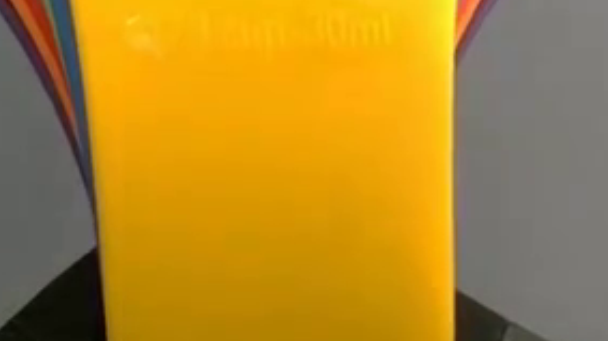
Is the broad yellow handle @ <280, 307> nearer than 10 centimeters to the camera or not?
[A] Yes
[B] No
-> A
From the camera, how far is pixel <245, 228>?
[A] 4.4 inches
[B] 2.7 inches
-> B
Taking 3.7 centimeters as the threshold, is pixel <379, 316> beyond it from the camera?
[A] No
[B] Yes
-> B
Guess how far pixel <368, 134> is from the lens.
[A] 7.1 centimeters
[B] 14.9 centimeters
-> A
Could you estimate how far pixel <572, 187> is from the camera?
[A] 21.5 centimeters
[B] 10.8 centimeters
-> A
